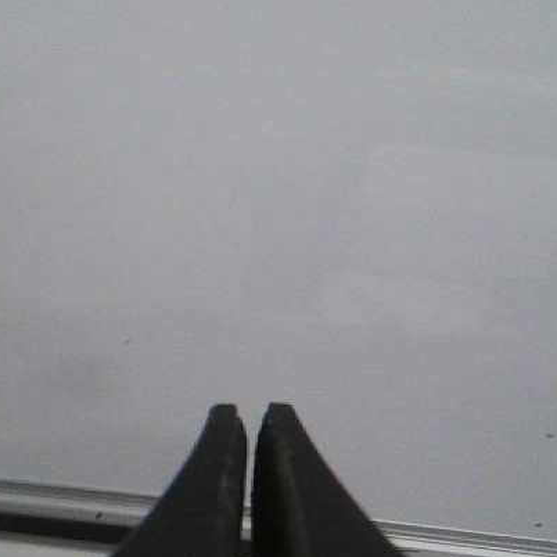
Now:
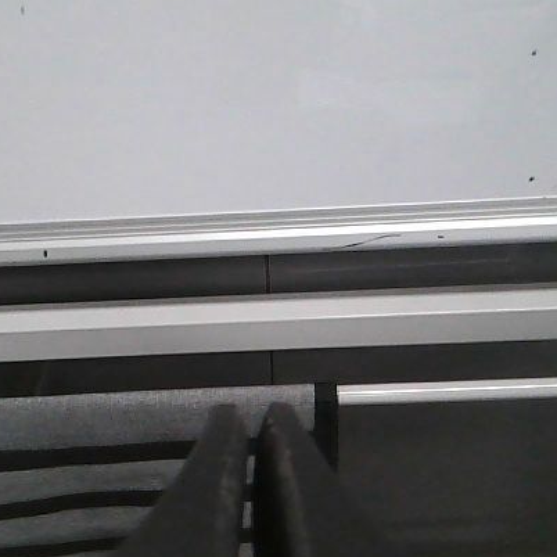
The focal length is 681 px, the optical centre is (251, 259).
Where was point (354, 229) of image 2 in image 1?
hidden
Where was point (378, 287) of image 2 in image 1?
out of view
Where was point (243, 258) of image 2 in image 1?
hidden
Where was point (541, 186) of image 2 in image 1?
[547, 531]
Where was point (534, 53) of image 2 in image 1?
[552, 434]
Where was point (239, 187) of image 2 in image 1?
hidden
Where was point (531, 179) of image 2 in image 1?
[539, 525]
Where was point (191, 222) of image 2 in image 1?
hidden
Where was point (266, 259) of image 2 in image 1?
hidden
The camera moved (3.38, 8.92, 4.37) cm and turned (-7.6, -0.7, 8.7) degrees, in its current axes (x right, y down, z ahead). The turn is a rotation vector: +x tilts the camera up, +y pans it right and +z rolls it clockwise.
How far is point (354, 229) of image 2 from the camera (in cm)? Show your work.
Same point in image 1: hidden, so can't triangulate
Depth ~ 28.9 cm
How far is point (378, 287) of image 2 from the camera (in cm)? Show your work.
Same point in image 1: out of view, so can't triangulate
Depth ~ 32.0 cm
